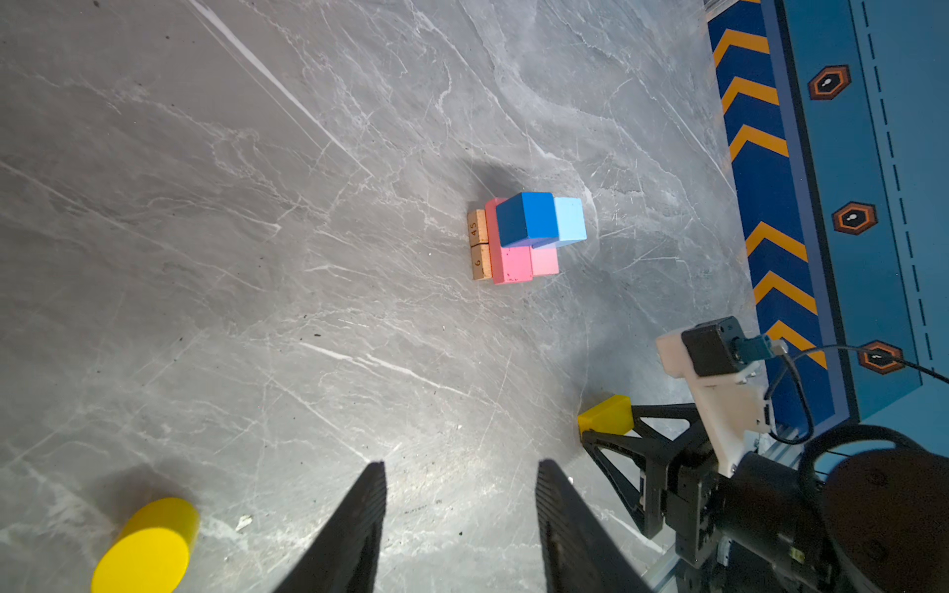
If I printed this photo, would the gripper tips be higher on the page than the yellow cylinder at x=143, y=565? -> Yes.
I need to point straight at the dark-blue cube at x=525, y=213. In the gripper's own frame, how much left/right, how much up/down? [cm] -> The sideways and vertical offset from the gripper's axis to the dark-blue cube at x=525, y=213 is 4.5 centimetres right and 3.2 centimetres up.
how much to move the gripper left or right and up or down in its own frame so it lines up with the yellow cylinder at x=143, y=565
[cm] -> Aligning the claw with the yellow cylinder at x=143, y=565 in the gripper frame takes 13.0 centimetres left and 6.8 centimetres down.
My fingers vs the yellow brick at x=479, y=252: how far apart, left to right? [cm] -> The side-to-side move that centers the gripper on the yellow brick at x=479, y=252 is 1.6 centimetres right.
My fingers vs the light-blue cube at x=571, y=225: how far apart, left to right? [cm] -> The side-to-side move that centers the gripper on the light-blue cube at x=571, y=225 is 8.3 centimetres right.
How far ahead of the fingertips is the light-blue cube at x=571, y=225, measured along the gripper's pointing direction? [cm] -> In the pointing direction, the distance still to close between the jaws and the light-blue cube at x=571, y=225 is 17.6 centimetres.
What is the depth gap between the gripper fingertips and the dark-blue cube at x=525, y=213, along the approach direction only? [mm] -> The along-axis distance from the fingertips to the dark-blue cube at x=525, y=213 works out to 157 millimetres.
